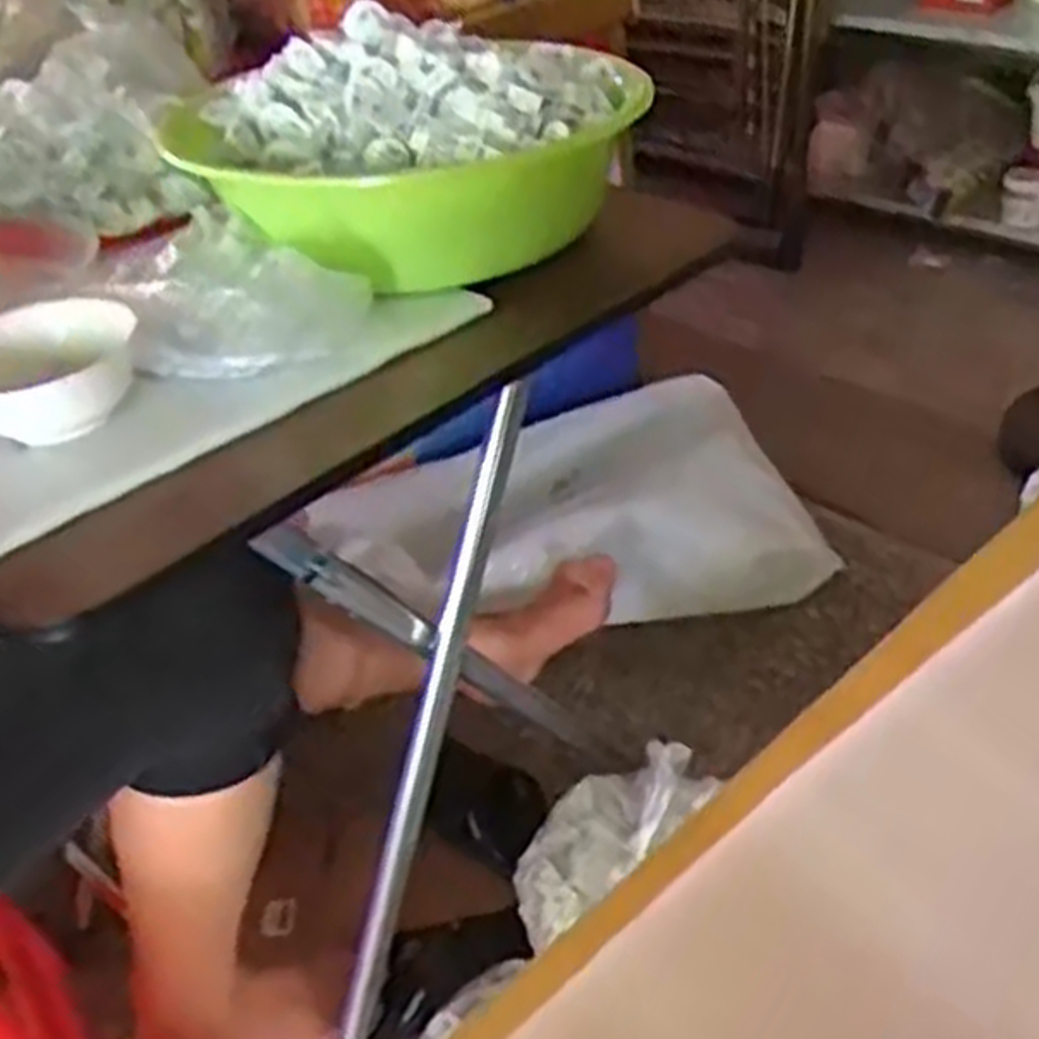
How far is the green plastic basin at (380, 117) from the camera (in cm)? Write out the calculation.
Edges: (166, 111), (602, 207)
Real size: about 32.7 cm
Size in pixels = sqrt((602 - 166)^2 + (207 - 111)^2) = 446 px
Focal length: about 1220 px
Depth = focal length * real size / size in pixels = 1220 * 32.7 / 446 = 89.4 cm
